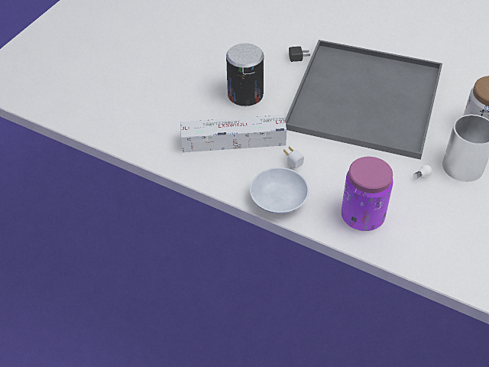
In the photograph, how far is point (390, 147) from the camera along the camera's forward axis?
133.1 centimetres

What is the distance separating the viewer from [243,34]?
1588 mm

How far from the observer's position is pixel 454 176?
1.291m

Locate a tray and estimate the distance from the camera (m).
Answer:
(366,99), 1.437 m

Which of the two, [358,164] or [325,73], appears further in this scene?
[325,73]

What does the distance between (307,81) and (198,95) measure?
0.764 ft

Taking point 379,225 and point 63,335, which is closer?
point 379,225

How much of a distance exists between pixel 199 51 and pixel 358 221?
1.917 feet

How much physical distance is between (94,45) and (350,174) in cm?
72.4

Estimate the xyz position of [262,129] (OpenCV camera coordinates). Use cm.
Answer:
(3.4, -10.2, 132.7)

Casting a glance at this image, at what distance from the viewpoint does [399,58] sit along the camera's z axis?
151.1 cm

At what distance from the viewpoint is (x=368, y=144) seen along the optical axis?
134.1 centimetres

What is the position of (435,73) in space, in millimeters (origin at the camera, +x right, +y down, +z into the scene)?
(407, -233, 1486)

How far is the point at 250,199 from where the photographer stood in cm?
126.8

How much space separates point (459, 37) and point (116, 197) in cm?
128.1

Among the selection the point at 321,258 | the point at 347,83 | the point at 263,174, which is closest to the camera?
the point at 263,174

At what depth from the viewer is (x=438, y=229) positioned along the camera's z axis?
3.997 ft

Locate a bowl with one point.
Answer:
[279,190]

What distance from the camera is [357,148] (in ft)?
4.425
